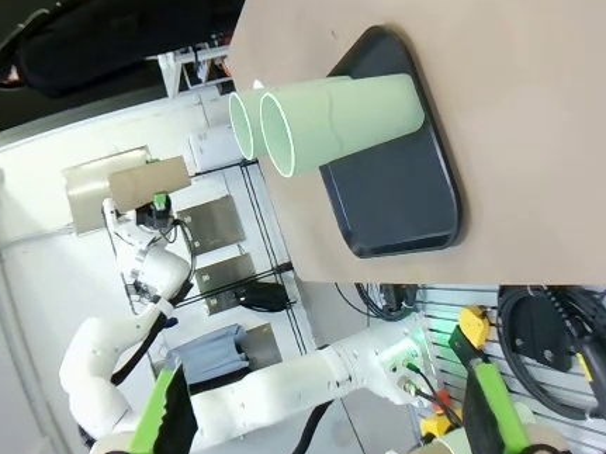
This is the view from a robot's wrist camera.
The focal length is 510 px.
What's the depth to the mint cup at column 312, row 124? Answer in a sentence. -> I'd say 46.9 centimetres.
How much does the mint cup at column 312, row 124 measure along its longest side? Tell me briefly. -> 16.7 centimetres.
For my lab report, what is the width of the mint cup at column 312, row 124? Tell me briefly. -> Somewhere near 7.2 centimetres.
